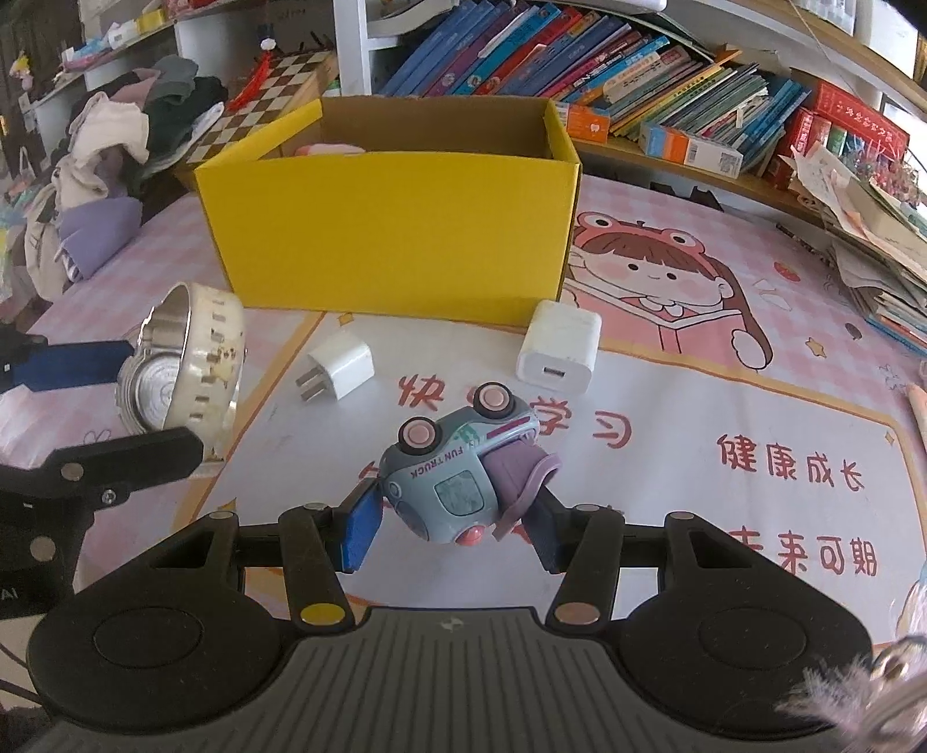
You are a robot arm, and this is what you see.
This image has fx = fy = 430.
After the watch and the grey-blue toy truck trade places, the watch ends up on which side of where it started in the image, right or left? right
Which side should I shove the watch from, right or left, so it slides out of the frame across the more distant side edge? left
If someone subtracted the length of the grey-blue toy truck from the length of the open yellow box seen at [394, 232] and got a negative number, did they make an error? yes
